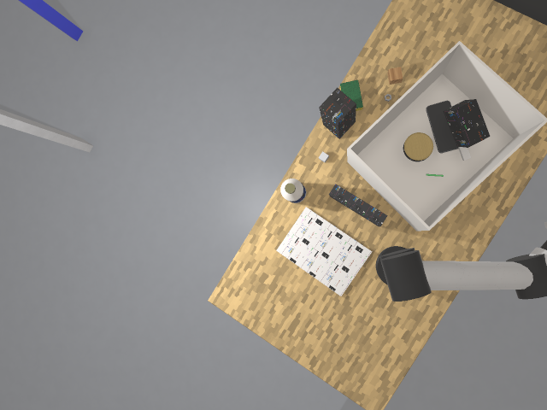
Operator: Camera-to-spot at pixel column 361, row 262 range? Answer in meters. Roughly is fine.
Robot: 1.4 m
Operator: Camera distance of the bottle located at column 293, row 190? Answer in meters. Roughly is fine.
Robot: 1.3 m
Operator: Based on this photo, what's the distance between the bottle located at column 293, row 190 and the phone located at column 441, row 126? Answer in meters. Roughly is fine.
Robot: 0.5 m
